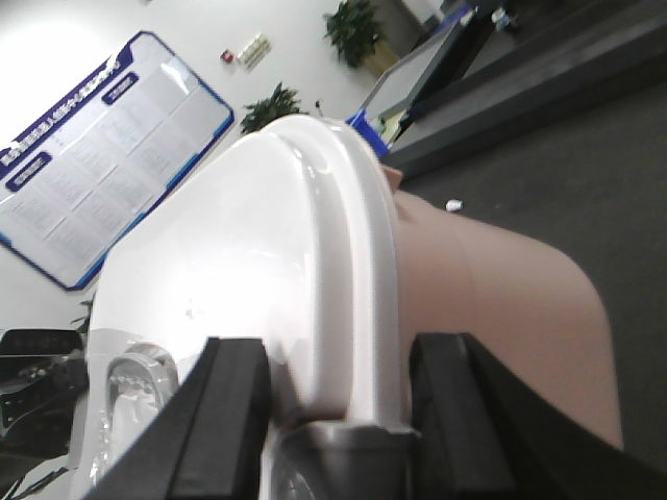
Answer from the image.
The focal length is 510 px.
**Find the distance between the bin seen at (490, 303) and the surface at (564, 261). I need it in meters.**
0.077 metres

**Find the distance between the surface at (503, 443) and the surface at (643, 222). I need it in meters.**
0.587 metres

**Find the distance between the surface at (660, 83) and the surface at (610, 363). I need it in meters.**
0.535 metres

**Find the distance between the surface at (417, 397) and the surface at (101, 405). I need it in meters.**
0.166 metres

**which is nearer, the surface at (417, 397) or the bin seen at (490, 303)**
The surface at (417, 397)

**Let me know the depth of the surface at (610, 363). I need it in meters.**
0.233 metres

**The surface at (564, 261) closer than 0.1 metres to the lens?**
No

